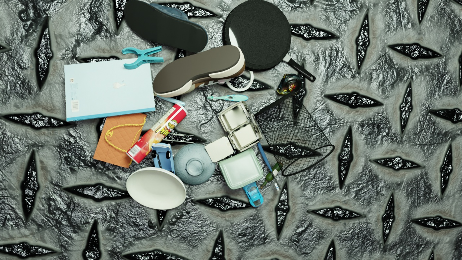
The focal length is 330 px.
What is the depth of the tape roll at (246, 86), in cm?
106.8
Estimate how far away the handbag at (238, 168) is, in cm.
106.1
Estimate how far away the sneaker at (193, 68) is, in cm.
101.5
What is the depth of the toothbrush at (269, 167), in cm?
108.4
